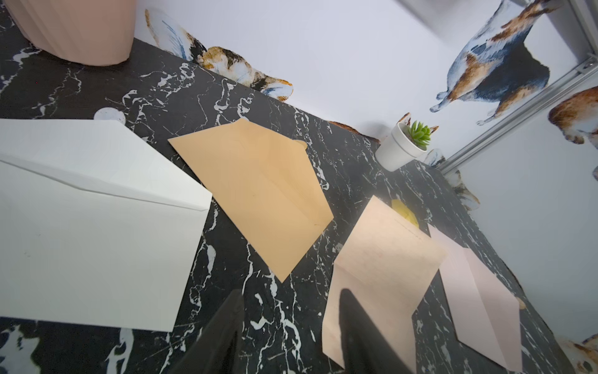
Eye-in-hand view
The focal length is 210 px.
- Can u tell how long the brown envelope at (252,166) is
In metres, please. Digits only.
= 0.214
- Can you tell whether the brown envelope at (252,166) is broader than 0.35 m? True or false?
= False.
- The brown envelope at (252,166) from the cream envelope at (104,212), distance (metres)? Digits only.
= 0.168
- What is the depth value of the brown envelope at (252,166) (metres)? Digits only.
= 0.307
